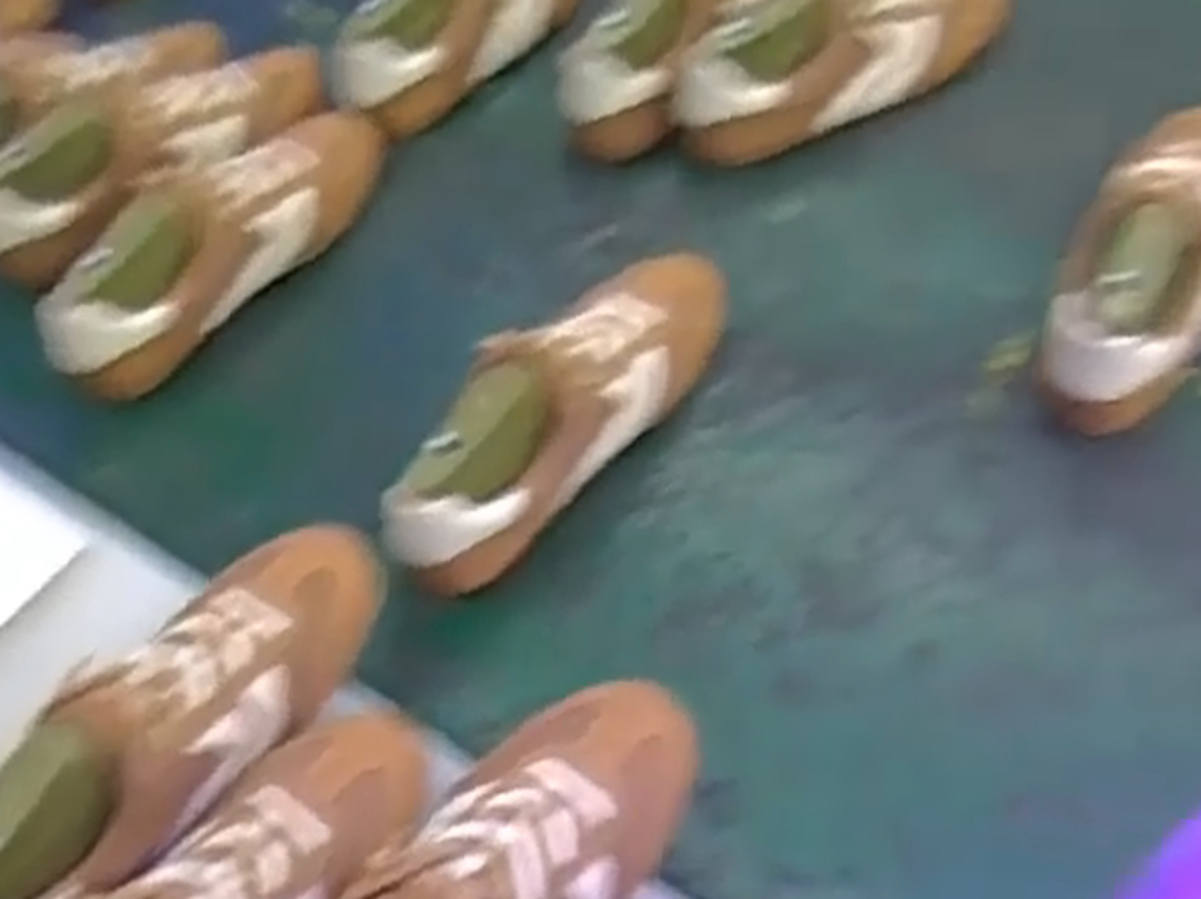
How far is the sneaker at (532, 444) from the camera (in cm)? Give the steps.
Opposite edges: (389, 557), (703, 257)
Actual size parallel to the image plane ≈ 24.2 cm
Size in pixels = sqrt((703 - 389)^2 + (557 - 257)^2) = 434 px
Focal length ≈ 1460 px
Distance = focal length * actual size / size in pixels = 1460 * 24.2 / 434 = 81.4 cm
